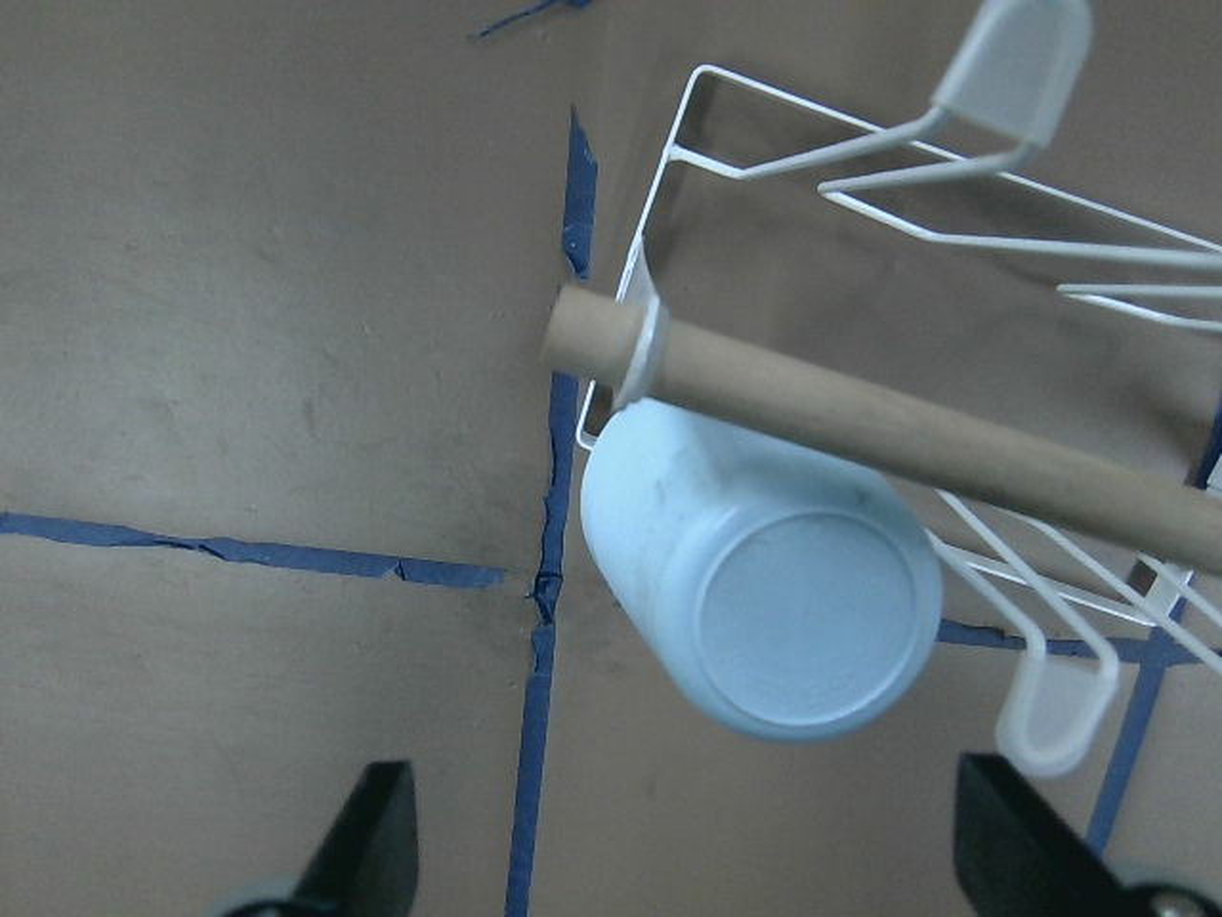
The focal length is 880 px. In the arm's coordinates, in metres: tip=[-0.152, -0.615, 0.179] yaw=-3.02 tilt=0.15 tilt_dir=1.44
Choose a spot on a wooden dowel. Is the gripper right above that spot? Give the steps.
Wooden dowel: pixel (917, 430)
Where the gripper would land: (665, 503)
Gap right in the image ≈ 0.038 m
Gap up in the image ≈ 0.065 m
Image right, in the arm's axes = (cos(yaw), sin(yaw)) = (cos(-3.02), sin(-3.02)) = (-0.993, -0.121)
Image up, in the arm's axes = (-sin(yaw), cos(yaw)) = (0.121, -0.993)
Move = gap right · image right + gap up · image up = 0.038 · (-0.993, -0.121) + 0.065 · (0.121, -0.993) = (-0.030, -0.069) m
Target = tip + move = (-0.152, -0.615) + (-0.030, -0.069) = (-0.182, -0.684) m
Length of the move = √((-0.030)² + (-0.069)²) = 0.075 m
Lined up (within 0.02 m)? 0.075 ≥ 0.02, so no
